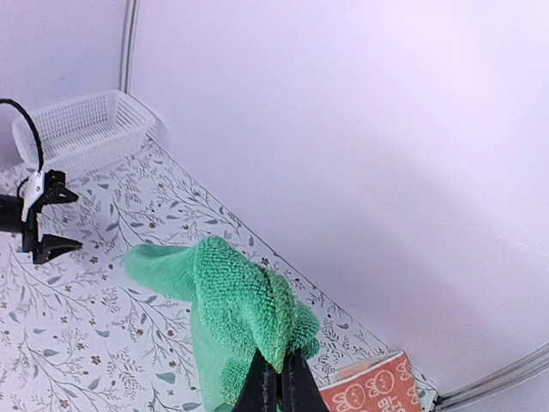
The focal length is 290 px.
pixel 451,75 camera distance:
29.9 centimetres
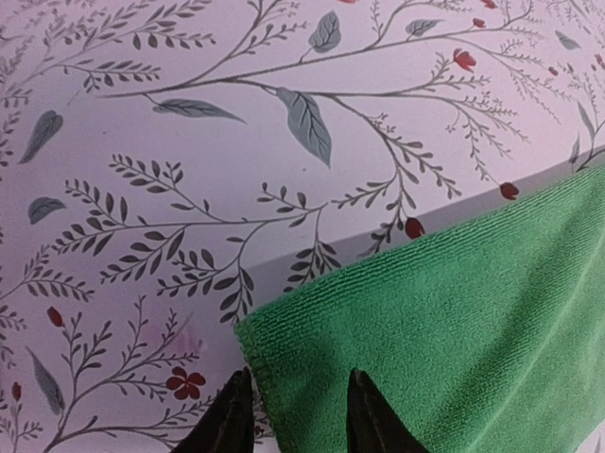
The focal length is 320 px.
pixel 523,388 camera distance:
10.4 centimetres
